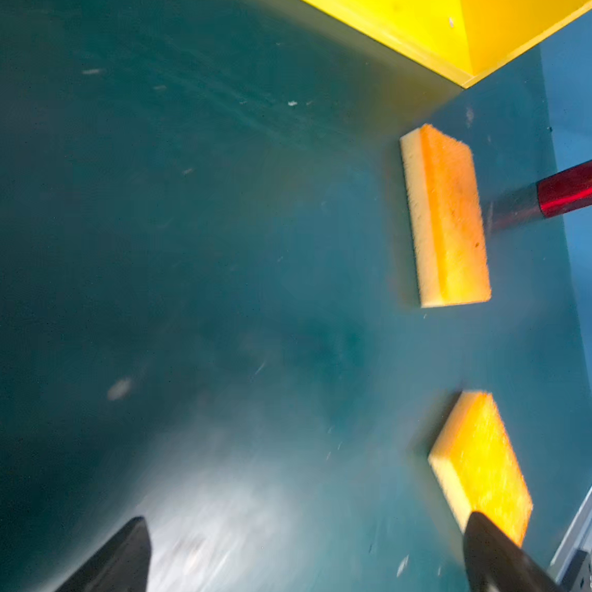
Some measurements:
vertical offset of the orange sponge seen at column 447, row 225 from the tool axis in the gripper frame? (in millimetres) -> 38 mm up
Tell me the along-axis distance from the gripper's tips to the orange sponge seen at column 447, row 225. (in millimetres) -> approx. 176 mm
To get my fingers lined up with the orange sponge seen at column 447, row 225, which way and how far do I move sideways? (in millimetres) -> 98 mm to the right
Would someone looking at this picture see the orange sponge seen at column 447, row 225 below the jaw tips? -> no
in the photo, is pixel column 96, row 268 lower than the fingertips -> no
